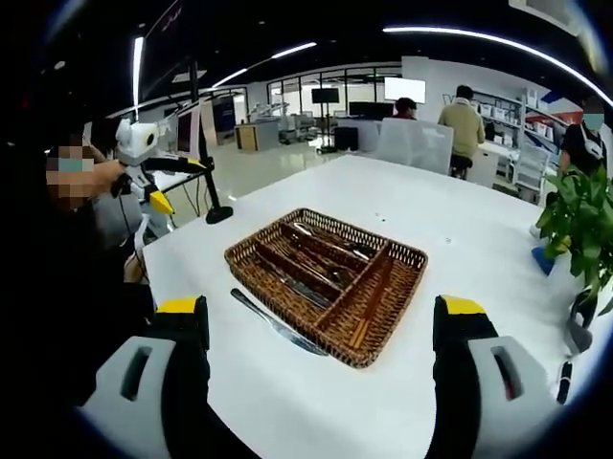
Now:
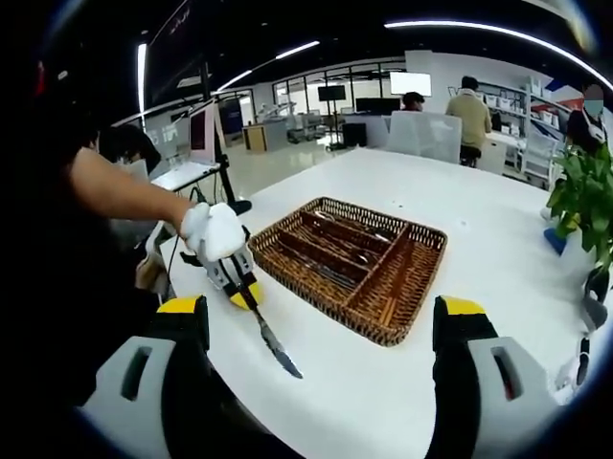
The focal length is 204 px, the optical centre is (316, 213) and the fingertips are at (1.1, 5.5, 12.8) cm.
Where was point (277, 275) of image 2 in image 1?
[252, 289]
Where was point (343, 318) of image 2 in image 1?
[313, 338]
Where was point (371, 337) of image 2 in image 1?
[340, 358]
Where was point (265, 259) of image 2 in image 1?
[240, 272]
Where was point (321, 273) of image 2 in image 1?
[295, 290]
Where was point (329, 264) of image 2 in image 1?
[304, 280]
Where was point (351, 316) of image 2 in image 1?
[320, 337]
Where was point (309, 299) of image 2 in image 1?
[281, 316]
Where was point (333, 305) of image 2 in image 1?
[303, 325]
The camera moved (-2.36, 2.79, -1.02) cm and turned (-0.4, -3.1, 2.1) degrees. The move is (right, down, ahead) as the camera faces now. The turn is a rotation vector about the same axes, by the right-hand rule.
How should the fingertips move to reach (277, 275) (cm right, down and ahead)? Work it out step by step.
Same point in image 1: (252, 289)
Lens distortion: too large to triangulate
Depth ≈ 37.0 cm
Right of the camera ≈ -7.6 cm
Down from the camera ≈ 11.9 cm
From the fingertips = (right, down, depth) - fingertips = (-7.6, 11.9, 37.0) - (1.1, 5.5, 12.8) = (-8.7, 6.4, 24.2) cm
Between the fingers? no
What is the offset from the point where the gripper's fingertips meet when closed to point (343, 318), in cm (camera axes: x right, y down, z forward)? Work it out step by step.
Same point in image 1: (313, 338)
Lens distortion: too large to triangulate
Depth ≈ 27.6 cm
Right of the camera ≈ 4.0 cm
Down from the camera ≈ 16.0 cm
From the fingertips = (right, down, depth) - fingertips = (4.0, 16.0, 27.6) - (1.1, 5.5, 12.8) = (2.9, 10.5, 14.8) cm
Between the fingers? no
